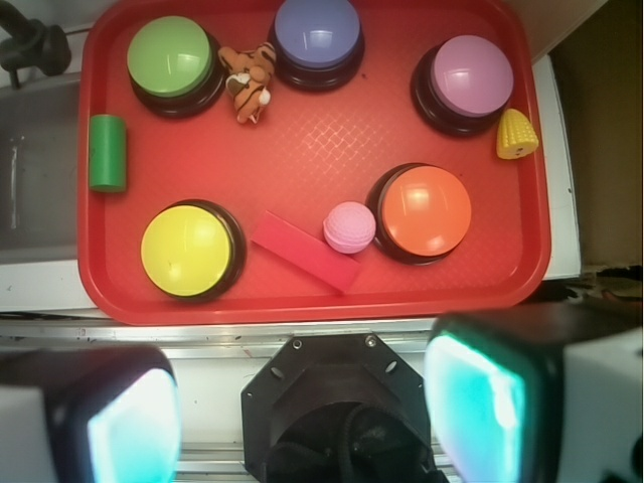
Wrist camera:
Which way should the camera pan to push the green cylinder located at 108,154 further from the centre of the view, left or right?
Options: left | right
right
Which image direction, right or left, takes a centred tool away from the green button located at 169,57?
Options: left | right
right
